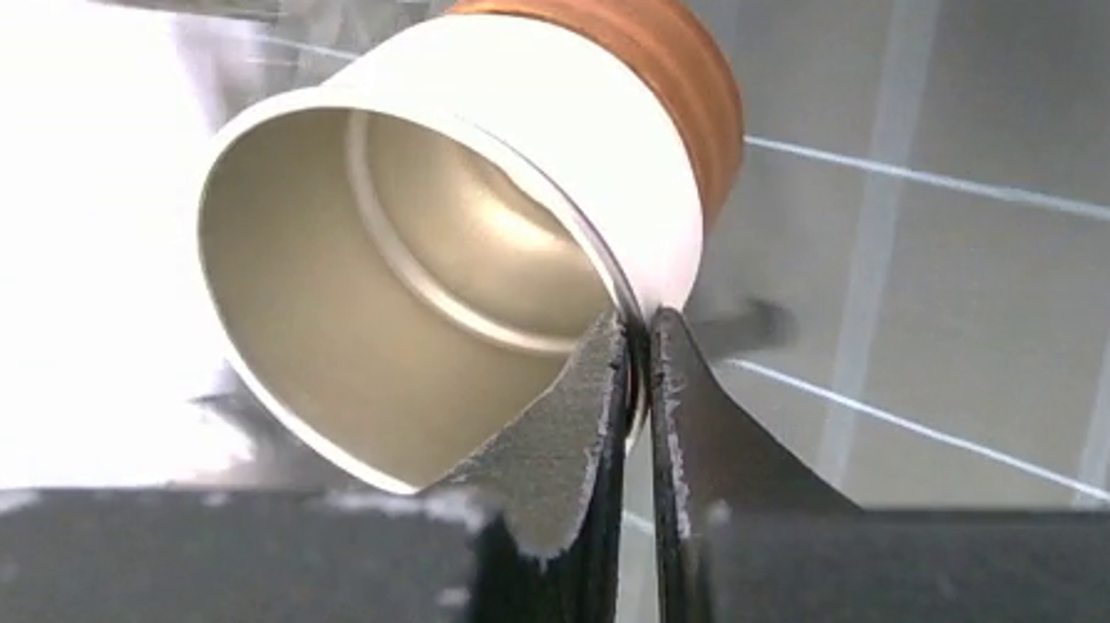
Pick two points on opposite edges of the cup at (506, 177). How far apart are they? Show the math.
True span ~ 10.4 cm
Opposite edges: (237, 368), (707, 35)
Span in pixels = sqrt((707 - 237)**2 + (368 - 35)**2) = 576 px
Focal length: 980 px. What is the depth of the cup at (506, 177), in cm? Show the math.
Distance from the camera = focal length * true span / span in pixels = 980 * 10.4 / 576 = 17.7 cm
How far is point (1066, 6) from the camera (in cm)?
38.2
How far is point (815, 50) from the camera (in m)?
0.452
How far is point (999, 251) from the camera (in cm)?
40.5
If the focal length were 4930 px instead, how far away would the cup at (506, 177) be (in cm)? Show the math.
Distance from the camera = focal length * true span / span in pixels = 4930 * 10.4 / 576 = 89.0 cm
